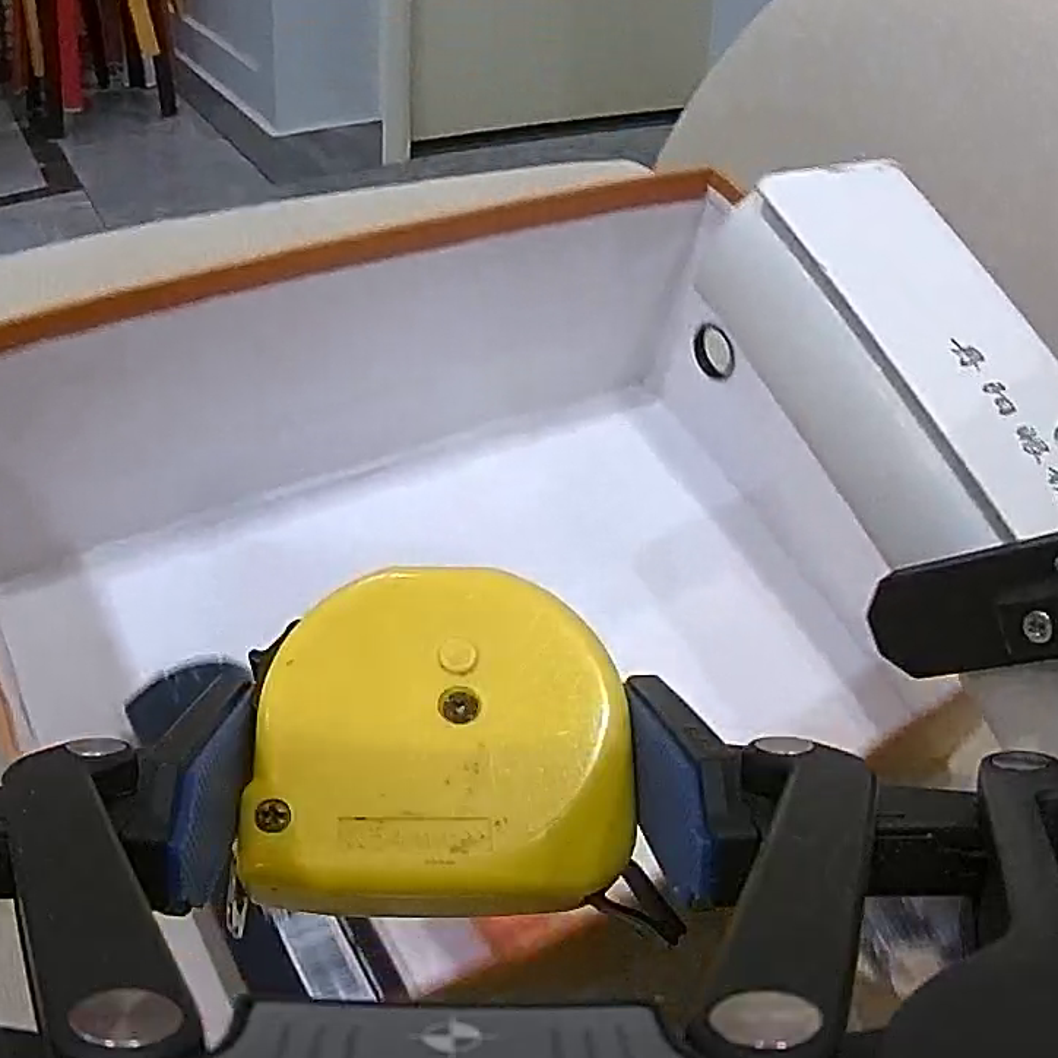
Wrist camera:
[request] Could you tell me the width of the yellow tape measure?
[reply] 4cm
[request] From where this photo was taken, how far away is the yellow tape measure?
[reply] 13cm
